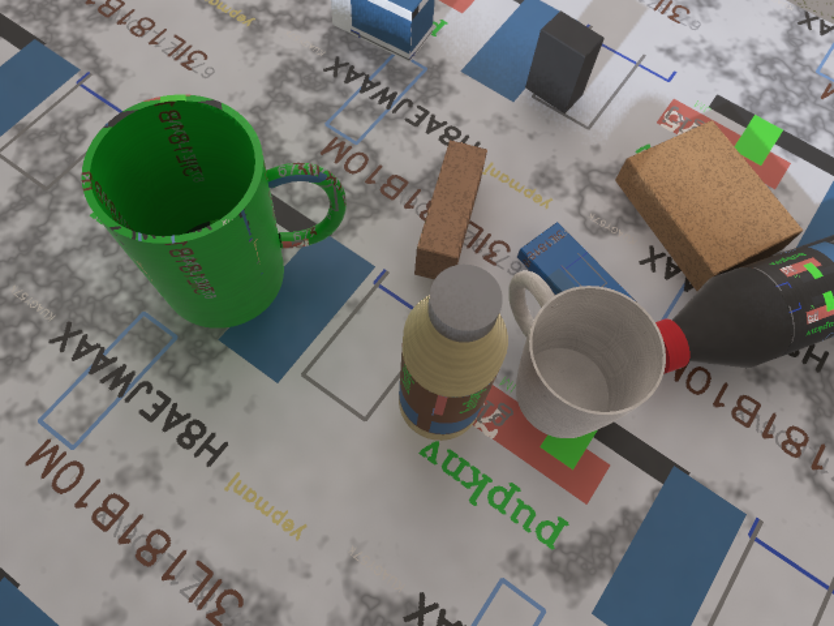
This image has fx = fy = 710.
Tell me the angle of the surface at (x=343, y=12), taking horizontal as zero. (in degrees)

90 deg.

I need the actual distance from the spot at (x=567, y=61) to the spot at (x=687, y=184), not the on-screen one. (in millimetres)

115 millimetres.

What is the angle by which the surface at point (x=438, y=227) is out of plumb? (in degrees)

90 deg.

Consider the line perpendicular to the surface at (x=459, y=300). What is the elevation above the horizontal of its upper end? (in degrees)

90 deg.

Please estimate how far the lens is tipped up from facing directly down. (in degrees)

23 deg.

